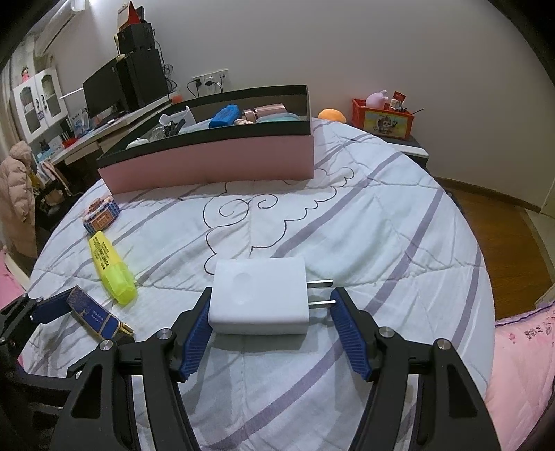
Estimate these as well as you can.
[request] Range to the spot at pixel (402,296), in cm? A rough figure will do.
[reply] Depth: 11 cm.
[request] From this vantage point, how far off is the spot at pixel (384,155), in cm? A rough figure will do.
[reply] Roughly 21 cm.
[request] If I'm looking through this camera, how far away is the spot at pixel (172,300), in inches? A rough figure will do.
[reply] It's about 5 in away.
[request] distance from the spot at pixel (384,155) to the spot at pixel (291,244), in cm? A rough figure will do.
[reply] ~17 cm
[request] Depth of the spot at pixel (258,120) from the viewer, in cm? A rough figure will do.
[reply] Its depth is about 22 cm.
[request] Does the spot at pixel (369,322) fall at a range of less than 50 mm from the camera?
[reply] no
